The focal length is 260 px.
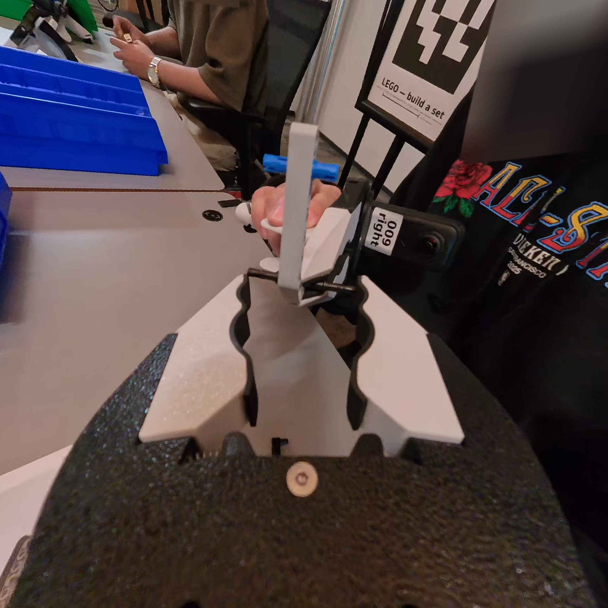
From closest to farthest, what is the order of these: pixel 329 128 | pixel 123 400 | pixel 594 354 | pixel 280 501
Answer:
pixel 280 501 → pixel 123 400 → pixel 594 354 → pixel 329 128

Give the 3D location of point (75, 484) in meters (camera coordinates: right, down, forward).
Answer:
(-0.047, 0.037, 0.052)

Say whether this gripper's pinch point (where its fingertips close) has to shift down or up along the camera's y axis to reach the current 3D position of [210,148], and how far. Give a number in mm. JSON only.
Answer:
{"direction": "up", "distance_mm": 545}

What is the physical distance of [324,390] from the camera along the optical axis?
30.4cm

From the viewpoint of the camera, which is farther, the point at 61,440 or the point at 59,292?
the point at 59,292

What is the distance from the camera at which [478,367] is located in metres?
0.265

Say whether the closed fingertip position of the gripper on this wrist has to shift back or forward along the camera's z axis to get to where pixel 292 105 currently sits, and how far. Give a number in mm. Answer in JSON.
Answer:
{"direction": "forward", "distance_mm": 3441}

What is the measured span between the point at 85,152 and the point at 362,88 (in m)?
0.553

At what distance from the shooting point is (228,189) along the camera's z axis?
41.59 inches

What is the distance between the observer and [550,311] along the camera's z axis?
226 millimetres

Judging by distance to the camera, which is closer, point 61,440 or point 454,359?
point 454,359

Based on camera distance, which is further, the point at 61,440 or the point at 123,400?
the point at 61,440

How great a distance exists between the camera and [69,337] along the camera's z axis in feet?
0.847

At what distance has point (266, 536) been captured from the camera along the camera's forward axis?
0.141ft

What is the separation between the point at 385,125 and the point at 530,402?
57.1 centimetres

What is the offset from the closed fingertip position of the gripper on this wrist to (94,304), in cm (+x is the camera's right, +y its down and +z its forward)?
(-23.7, 1.5, 13.5)

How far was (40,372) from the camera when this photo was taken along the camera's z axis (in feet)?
0.761

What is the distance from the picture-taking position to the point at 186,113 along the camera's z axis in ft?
2.961

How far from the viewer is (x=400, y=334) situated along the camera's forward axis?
0.303 ft

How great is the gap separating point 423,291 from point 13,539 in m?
0.407

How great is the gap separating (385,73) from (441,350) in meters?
0.652

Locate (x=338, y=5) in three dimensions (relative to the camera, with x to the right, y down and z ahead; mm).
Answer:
(354, -3074, 2628)

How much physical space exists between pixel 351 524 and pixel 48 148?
60.3cm

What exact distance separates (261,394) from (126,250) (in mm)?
271

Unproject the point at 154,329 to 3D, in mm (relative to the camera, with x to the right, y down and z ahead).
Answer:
(-170, 29, 290)

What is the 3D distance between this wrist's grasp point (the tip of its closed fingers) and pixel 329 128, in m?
3.872

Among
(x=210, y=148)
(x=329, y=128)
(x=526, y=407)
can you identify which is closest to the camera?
(x=526, y=407)
